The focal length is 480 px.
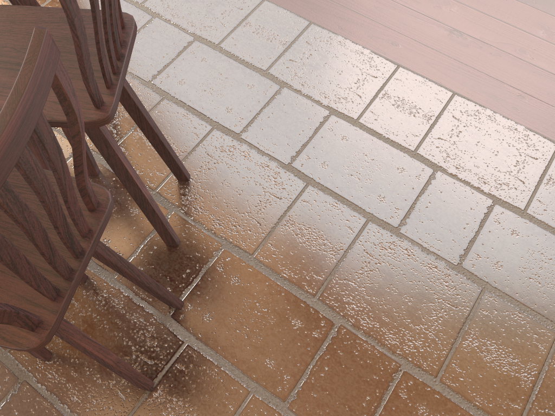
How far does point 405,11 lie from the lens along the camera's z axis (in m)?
2.55

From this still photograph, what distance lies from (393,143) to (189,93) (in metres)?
0.99

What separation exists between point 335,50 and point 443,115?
0.63 metres

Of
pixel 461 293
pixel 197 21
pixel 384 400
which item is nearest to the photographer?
pixel 384 400

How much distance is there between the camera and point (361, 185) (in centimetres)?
208

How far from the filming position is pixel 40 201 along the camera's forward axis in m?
0.75

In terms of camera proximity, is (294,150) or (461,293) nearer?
(461,293)

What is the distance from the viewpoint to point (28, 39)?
130 cm

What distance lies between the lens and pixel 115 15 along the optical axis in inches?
47.2

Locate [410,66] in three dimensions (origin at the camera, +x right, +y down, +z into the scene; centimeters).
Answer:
(66, -70, 238)

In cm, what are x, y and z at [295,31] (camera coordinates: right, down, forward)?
(9, -91, 248)

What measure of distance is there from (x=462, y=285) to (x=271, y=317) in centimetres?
75

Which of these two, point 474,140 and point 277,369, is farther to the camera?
point 474,140

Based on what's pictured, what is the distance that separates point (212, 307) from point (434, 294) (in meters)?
0.86

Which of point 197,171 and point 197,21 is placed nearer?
point 197,171

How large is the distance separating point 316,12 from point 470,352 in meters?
1.82

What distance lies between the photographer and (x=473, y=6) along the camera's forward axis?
257 centimetres

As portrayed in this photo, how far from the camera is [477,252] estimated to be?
1.94m

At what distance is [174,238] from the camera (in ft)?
6.24

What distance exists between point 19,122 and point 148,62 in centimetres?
189

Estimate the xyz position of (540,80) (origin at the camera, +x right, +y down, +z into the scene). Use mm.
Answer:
(1279, -622, 2342)

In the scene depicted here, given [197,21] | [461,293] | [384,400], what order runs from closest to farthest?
[384,400], [461,293], [197,21]

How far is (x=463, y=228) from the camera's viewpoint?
199 cm
